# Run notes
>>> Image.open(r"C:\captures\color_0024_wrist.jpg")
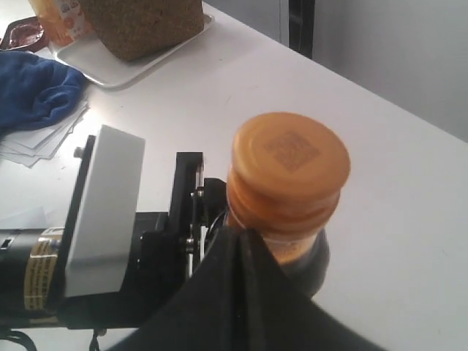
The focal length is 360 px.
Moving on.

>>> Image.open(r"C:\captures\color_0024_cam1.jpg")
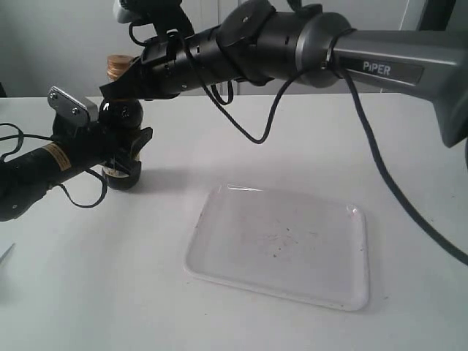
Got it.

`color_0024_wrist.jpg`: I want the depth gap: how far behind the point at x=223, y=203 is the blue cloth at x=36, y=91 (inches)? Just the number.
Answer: 12.4
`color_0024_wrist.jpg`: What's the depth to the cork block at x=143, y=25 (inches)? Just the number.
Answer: 22.5
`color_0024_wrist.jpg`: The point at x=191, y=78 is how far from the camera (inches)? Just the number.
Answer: 22.2
